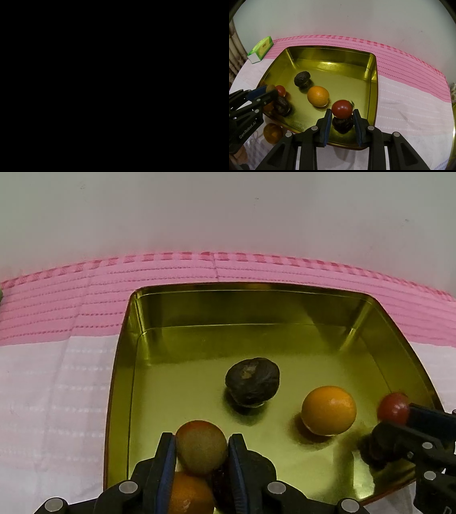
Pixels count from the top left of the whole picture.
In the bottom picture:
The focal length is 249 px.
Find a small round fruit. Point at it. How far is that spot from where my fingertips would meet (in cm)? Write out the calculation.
Where the fingertips would meet: at (200, 440), depth: about 13.1 cm
Small round fruit: at (201, 446), depth: about 11.3 cm
Forward = object depth - fingertip depth = 11.3 - 13.1 = -1.8 cm
Right of the fingertips: about 0.1 cm
Down from the fingertips: about -0.2 cm
Distance = sqrt(forward^2 + right^2 + down^2) = sqrt((-1.8)^2 + 0.1^2 + (-0.2)^2) = 1.8 cm
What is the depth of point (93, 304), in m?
0.25
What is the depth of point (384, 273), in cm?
32.6
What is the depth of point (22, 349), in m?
0.21
